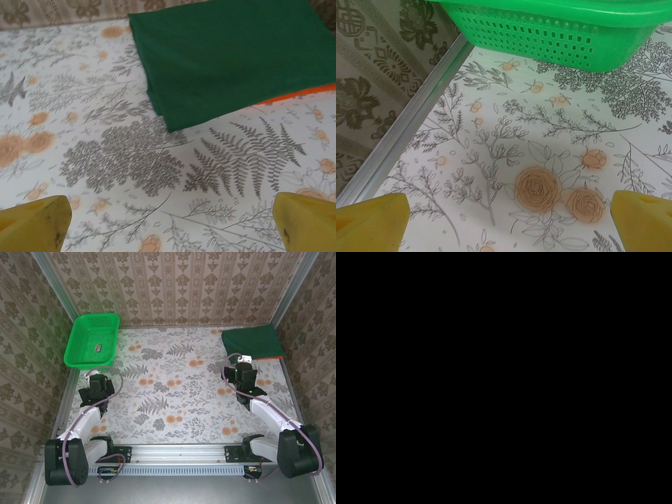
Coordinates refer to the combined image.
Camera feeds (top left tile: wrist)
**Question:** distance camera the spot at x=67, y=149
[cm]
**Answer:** 25.3 cm

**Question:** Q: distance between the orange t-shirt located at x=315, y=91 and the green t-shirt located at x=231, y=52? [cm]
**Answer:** 13.8 cm

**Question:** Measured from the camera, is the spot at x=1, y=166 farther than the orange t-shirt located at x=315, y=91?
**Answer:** Nope

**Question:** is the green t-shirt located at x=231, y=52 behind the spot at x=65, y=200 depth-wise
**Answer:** Yep

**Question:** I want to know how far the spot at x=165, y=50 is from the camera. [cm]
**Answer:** 29.2 cm

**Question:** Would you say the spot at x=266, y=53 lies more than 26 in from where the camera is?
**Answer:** Nope

